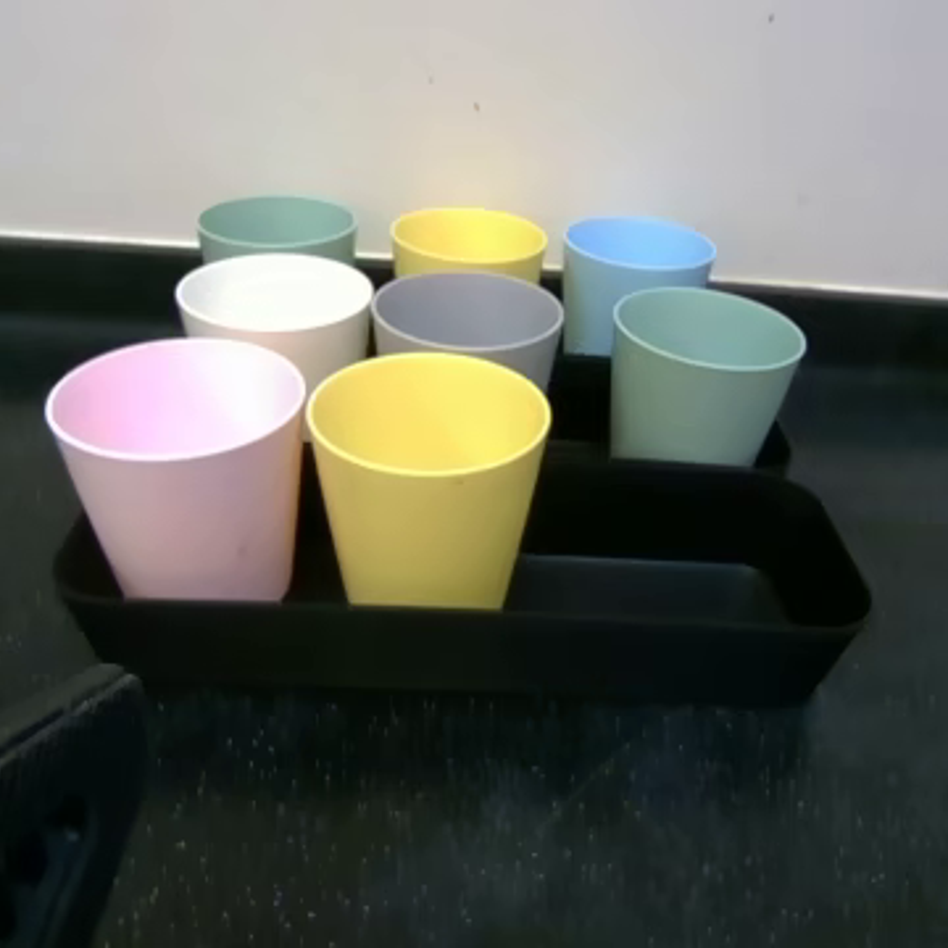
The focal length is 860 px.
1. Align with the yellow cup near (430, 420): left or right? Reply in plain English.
I'm going with left.
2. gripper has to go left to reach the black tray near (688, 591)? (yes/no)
No
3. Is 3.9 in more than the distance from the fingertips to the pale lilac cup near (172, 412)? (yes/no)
No
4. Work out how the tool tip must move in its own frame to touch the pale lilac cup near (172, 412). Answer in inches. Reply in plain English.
The gripper should go 5.0 in to the left, 1.4 in down and 7.5 in forward.
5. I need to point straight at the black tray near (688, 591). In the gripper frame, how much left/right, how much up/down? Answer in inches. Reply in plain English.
The in-plane displacement from the gripper axis to the black tray near (688, 591) amounts to 2.2 in to the right and 4.5 in down.
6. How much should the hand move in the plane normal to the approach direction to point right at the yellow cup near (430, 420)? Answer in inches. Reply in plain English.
The in-plane displacement from the gripper axis to the yellow cup near (430, 420) amounts to 1.6 in to the left and 1.6 in down.
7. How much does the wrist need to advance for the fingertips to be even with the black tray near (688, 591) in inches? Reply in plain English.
Looks like 8.4 in.
